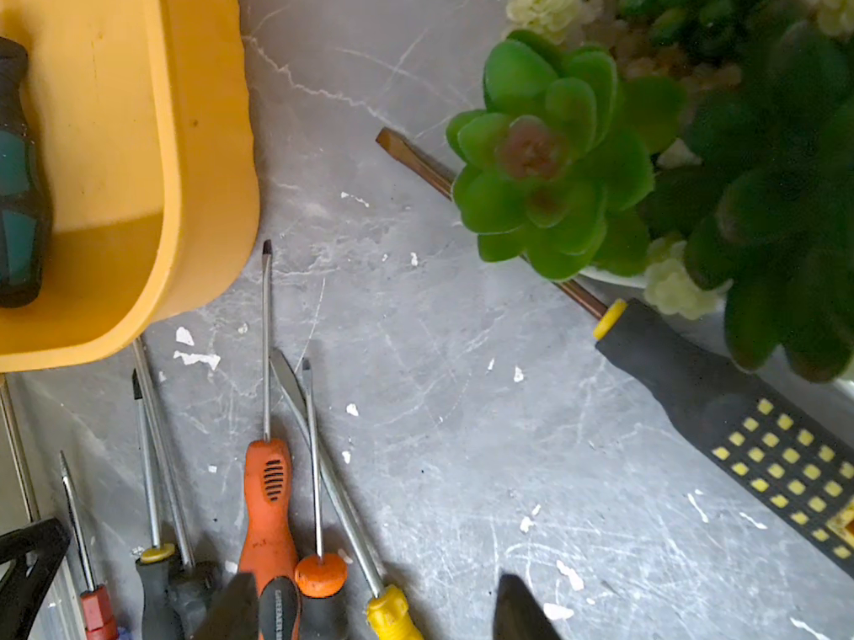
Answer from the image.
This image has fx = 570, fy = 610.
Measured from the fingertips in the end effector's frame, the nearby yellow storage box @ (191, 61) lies 5.3 cm left, 6.5 cm up and 12.7 cm forward.
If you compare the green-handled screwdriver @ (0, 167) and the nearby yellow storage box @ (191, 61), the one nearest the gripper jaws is the nearby yellow storage box.
